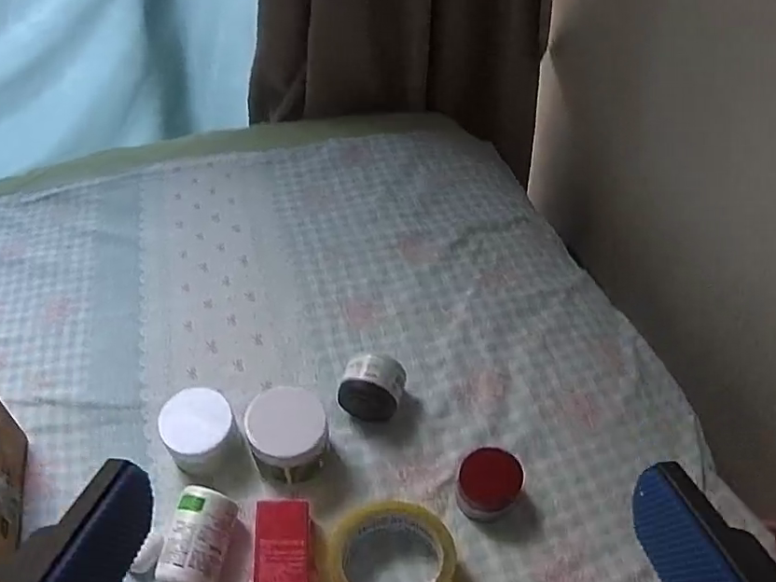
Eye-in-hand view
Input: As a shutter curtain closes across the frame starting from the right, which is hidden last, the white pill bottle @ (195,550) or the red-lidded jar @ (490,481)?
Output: the white pill bottle
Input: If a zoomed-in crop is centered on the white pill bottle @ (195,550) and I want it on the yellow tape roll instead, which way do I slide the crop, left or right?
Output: right
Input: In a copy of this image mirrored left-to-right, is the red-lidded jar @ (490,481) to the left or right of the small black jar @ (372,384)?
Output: left
